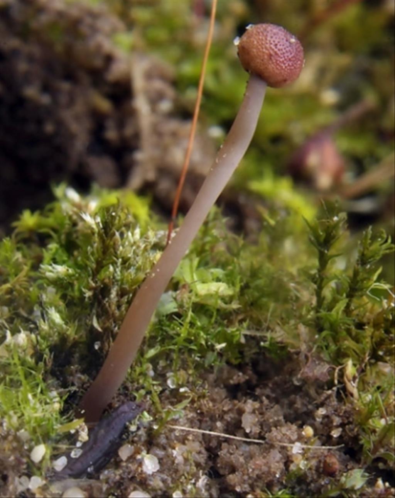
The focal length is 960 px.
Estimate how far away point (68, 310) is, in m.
0.033
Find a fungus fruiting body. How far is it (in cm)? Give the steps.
Location: (264, 71)
Opposite edges: (88, 421), (285, 33)
Size in the image = sqrt((285 - 88)^2 + (421 - 33)^2) = 435 px
True size ≈ 1.4 cm
Depth = focal length * true size / size in the image = 960 * 1.4 / 435 = 3.1 cm
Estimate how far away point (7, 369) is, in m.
0.031
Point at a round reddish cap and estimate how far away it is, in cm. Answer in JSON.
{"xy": [271, 53], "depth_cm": 2.9}
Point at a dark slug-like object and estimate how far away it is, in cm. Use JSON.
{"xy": [101, 442], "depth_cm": 3.0}
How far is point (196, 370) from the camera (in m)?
0.033
